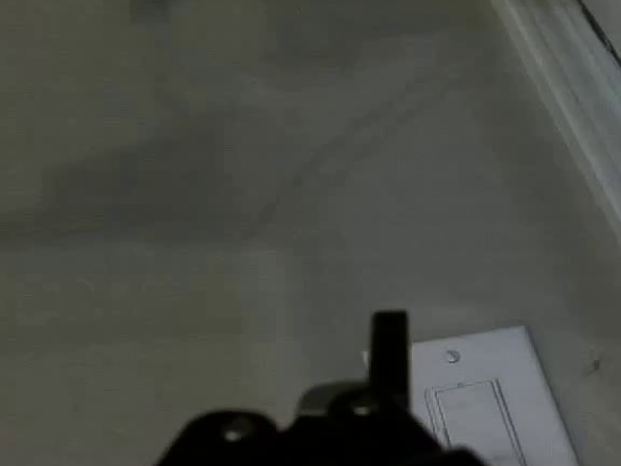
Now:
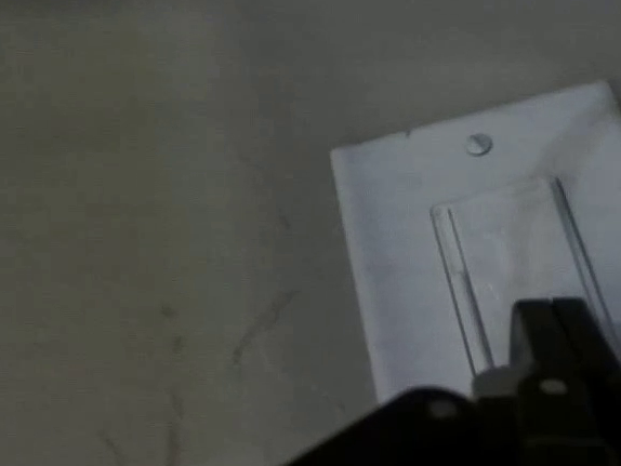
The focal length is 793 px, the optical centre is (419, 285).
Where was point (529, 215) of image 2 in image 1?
[480, 399]
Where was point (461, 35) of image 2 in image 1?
[441, 289]
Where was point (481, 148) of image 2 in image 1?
[454, 358]
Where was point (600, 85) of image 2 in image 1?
[521, 329]
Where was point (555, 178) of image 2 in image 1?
[495, 380]
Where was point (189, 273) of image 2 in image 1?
[275, 417]
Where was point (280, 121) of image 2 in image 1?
[331, 330]
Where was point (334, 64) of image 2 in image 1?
[364, 298]
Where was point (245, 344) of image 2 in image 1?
hidden
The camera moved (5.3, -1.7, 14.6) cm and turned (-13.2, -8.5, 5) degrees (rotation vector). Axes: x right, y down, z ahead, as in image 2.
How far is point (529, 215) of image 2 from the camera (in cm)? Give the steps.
Same point in image 1: (480, 399)
Lens distortion: small
With the camera's turn undone = (480, 399) rotated by (13.2, 8.5, -5) degrees = (602, 205)
Disparity in x = 602 - 529 = 73 px
Pixels from centre = 602 - 419 = 183 px
Depth = (focal length × move right - pixels from centre × move ahead) / disparity = (793 × 5.3 - 183 × 14.6) / 73 = (4202.9 - 2671.8) / 73 = 1531.1 / 73 = 21.0 cm
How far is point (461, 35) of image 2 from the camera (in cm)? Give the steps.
Same point in image 1: (441, 289)
Lens distortion: small
With the camera's turn undone = (441, 289) rotated by (13.2, 8.5, -5) degrees = (555, 94)
Disparity in x = 555 - 461 = 94 px
Pixels from centre = 555 - 419 = 136 px
Depth = (focal length × move right - pixels from centre × move ahead) / disparity = (793 × 5.3 - 136 × 14.6) / 94 = (4202.9 - 1985.6) / 94 = 2217.3 / 94 = 23.6 cm
